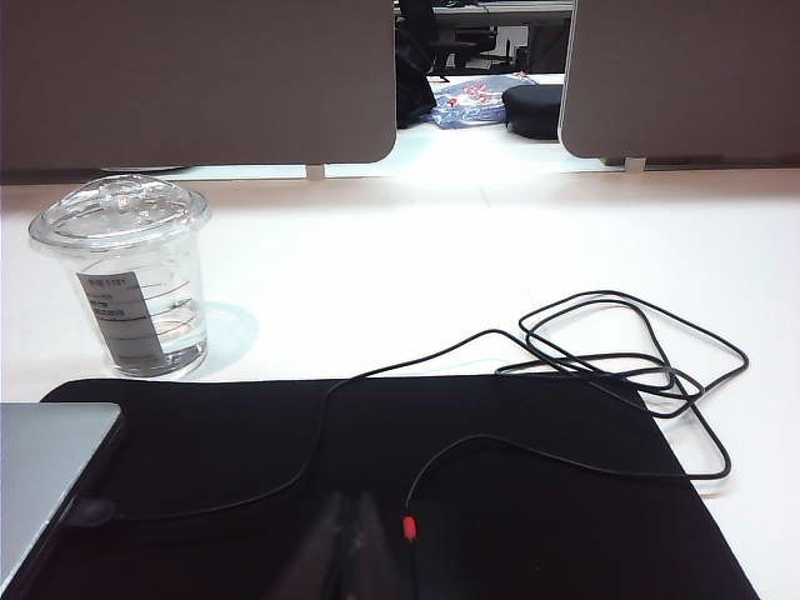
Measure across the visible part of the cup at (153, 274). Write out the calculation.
True size ≈ 12.4 cm
Edges: (92, 181), (205, 352)
Size in the image = √((205 − 92)² + (352 − 181)²) = 205 px
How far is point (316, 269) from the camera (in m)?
0.49
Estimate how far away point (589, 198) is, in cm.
63.4
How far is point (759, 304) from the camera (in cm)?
43.3
